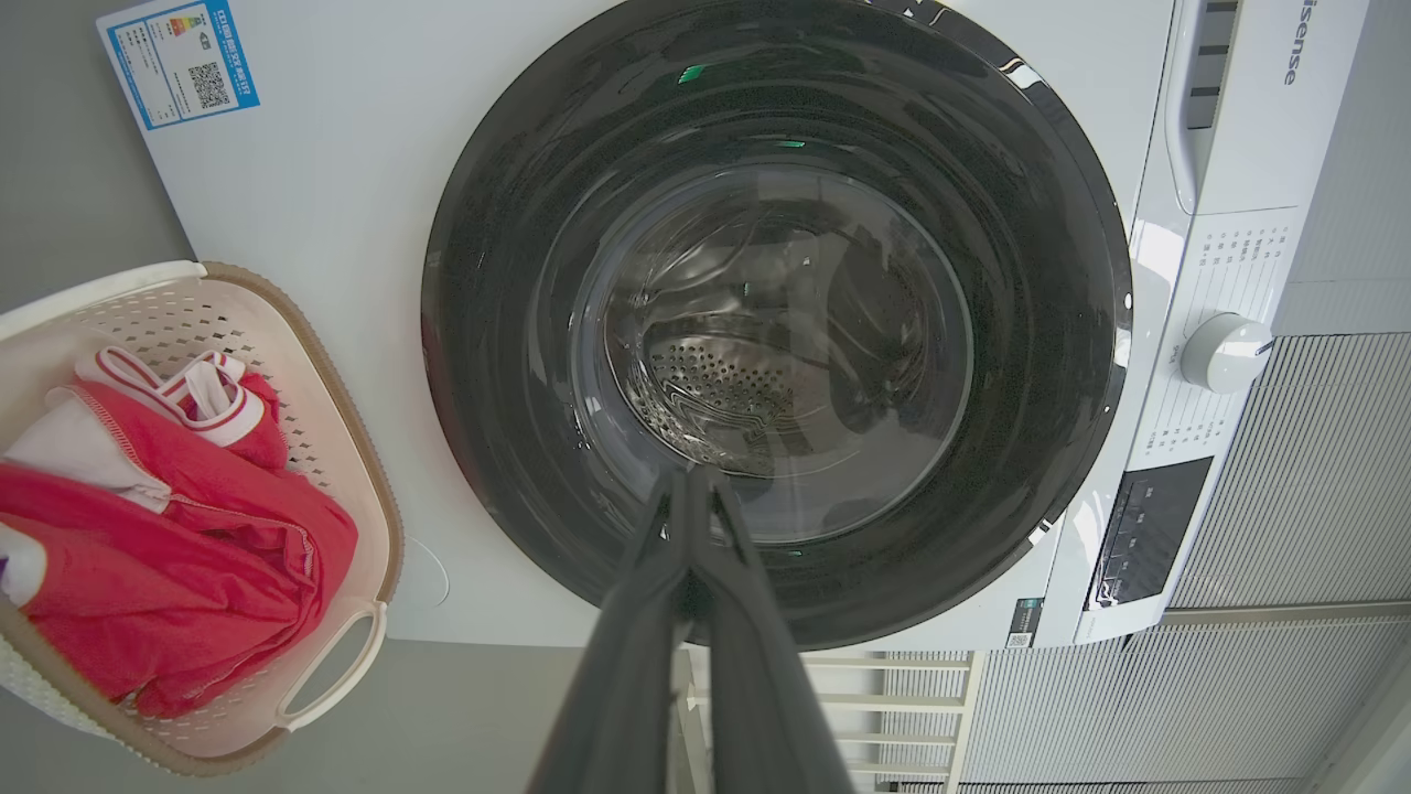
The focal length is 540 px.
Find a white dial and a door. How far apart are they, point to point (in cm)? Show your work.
White dial: at (1227, 353), depth ~ 32.6 cm
Door: at (507, 332), depth ~ 35.0 cm
Offset in the image plane ~ 45.6 cm
Depth offset = 35.0 - 32.6 = 2.4 cm
Total distance = sqrt(offset in the image plane**2 + depth offset**2) = sqrt(45.6**2 + 2.4**2) = 45.7 cm
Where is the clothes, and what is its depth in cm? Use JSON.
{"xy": [167, 540], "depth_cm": 28.8}
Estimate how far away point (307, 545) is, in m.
0.331
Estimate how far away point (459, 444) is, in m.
0.373
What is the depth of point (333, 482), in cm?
40.4
